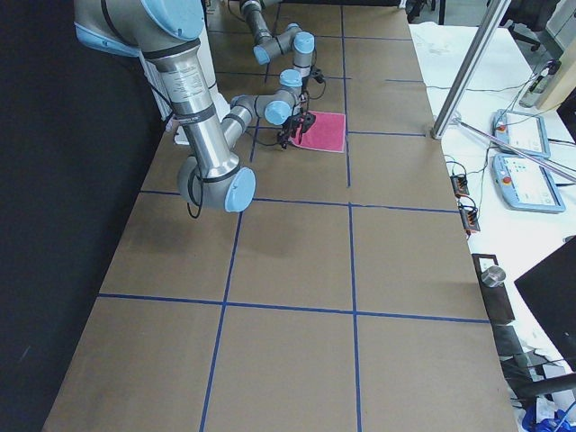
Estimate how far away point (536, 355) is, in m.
1.020
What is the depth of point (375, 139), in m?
1.442
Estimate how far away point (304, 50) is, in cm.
126.7
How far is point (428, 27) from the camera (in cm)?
218.4
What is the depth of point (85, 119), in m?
1.020
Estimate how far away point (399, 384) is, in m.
0.894
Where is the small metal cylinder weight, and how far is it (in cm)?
(495, 275), 108.7 cm
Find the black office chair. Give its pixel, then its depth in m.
(535, 14), 2.964 m
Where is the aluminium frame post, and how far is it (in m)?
(494, 13), 1.018 m
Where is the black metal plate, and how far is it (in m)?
(497, 301), 1.063 m
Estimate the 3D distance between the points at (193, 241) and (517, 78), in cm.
197.5
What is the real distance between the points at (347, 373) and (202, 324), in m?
0.442
